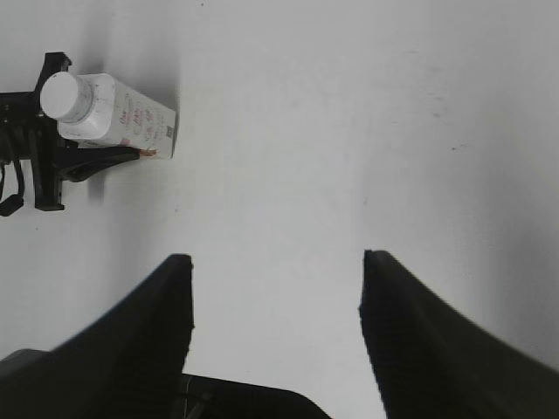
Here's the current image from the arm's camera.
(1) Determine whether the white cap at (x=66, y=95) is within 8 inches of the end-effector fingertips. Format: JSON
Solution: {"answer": false}
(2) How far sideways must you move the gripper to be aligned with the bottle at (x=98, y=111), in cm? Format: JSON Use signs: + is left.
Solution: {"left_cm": 14.0}
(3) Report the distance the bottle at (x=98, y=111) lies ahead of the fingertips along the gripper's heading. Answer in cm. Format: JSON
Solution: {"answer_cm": 25.0}
